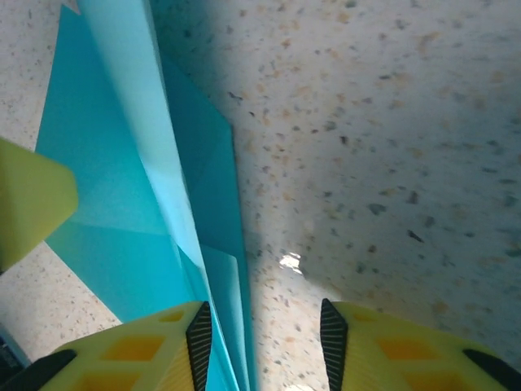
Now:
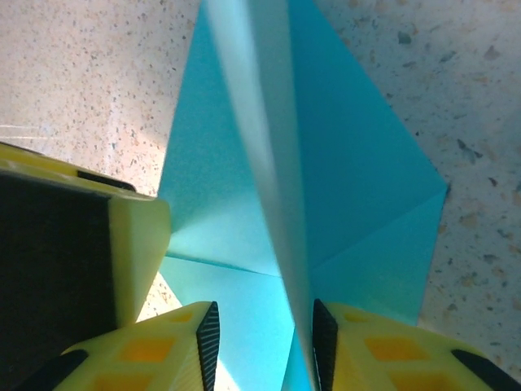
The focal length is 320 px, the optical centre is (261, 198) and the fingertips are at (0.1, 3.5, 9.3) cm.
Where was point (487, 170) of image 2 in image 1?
[247, 108]
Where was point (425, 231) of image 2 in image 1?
[228, 164]
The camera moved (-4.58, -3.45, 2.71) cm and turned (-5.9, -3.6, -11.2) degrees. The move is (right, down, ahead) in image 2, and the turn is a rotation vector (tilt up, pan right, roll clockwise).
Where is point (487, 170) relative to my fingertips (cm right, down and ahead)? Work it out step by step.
Match in image 1: (247, 108)
Lens distortion: small
Without the rotation = (247, 108) rotated by (5.9, 3.6, 11.2) degrees = (289, 72)
Shift in x = 289 − 487 = -198 px
Pixels from centre = 289 − 261 = 28 px
Depth = (focal length × move right − pixels from centre × move ahead) ÷ shift = (320 × (-4.58) − 28 × 2.71) ÷ (-198) = (-1465.6 − 75.88) ÷ (-198) = -1541.48 ÷ (-198) = 7.8 cm
Right of the camera = (x − centre x) × depth ÷ focal length = (487 − 261) × 7.8 ÷ 320 = 5.5 cm
Down from the camera = (y − centre y) × depth ÷ focal length = (170 − 198) × 7.8 ÷ 320 = -0.7 cm
From the fingertips = (right, down, depth) − fingertips = (5.5, -0.7, 7.8) − (0.1, 3.5, 9.3) = (5.4, -4.2, -1.5) cm
Between the fingers? no
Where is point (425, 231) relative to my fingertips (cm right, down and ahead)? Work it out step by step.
Match in image 1: (228, 164)
Lens distortion: small
Without the rotation = (228, 164) rotated by (5.9, 3.6, 11.2) degrees = (258, 127)
Shift in x = 258 − 425 = -167 px
Pixels from centre = 258 − 261 = -3 px
Depth = (focal length × move right − pixels from centre × move ahead) ÷ shift = (320 × (-4.58) − (-3) × 2.71) ÷ (-167) = (-1465.6 − (-8.13)) ÷ (-167) = -1457.47 ÷ (-167) = 8.7 cm
Right of the camera = (x − centre x) × depth ÷ focal length = (425 − 261) × 8.7 ÷ 320 = 4.5 cm
Down from the camera = (y − centre y) × depth ÷ focal length = (231 − 198) × 8.7 ÷ 320 = 0.9 cm
From the fingertips = (right, down, depth) − fingertips = (4.5, 0.9, 8.7) − (0.1, 3.5, 9.3) = (4.4, -2.6, -0.6) cm
Between the fingers? no
